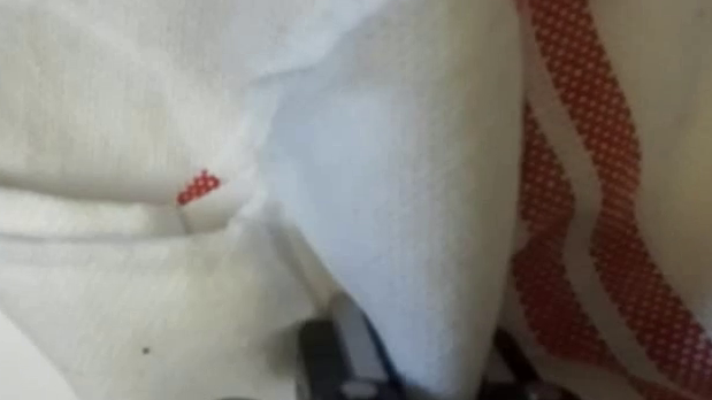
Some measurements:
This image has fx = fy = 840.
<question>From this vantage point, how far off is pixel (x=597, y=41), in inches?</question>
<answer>6.1 inches.</answer>
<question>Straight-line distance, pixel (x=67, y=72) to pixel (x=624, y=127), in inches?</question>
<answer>4.3 inches.</answer>
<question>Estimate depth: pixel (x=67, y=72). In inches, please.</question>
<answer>6.8 inches.</answer>
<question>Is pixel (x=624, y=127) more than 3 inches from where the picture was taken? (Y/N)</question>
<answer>Y.</answer>
